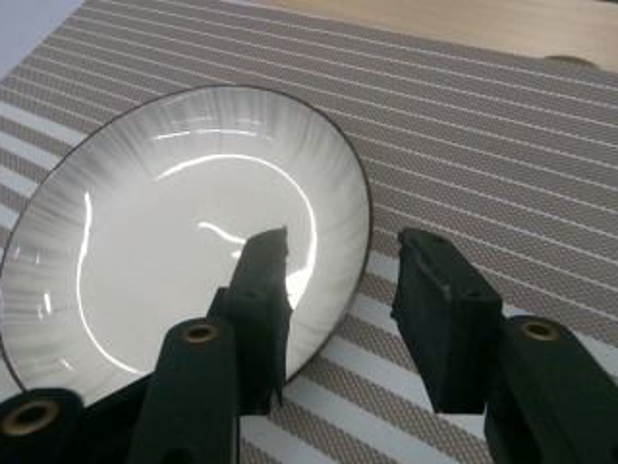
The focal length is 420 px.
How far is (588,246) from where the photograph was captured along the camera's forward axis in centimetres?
19.0

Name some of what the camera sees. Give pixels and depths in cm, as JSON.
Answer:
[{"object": "striped placemat", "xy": [514, 136], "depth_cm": 22.5}]

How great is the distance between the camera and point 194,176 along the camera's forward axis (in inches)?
9.53

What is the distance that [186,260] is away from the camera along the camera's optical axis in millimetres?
221

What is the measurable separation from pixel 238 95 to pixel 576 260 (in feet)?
0.62

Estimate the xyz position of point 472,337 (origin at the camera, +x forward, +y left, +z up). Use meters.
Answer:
(0.072, -0.028, -0.018)

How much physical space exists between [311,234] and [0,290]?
0.15 metres

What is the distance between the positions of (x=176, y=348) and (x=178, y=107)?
207mm

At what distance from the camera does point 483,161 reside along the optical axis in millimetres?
221

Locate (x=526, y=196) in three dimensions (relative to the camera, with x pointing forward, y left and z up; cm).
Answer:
(20.7, -10.7, 1.8)

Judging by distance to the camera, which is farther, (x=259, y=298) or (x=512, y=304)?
(x=512, y=304)

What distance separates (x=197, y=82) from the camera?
0.29 metres

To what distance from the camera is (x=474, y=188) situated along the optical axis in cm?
21.4

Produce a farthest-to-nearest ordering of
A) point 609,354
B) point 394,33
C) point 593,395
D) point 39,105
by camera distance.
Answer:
point 39,105, point 394,33, point 609,354, point 593,395

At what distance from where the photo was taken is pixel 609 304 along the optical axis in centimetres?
17.6

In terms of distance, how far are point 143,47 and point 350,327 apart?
0.28 m

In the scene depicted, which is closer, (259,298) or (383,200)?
(259,298)

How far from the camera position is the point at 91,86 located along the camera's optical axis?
1.027 ft
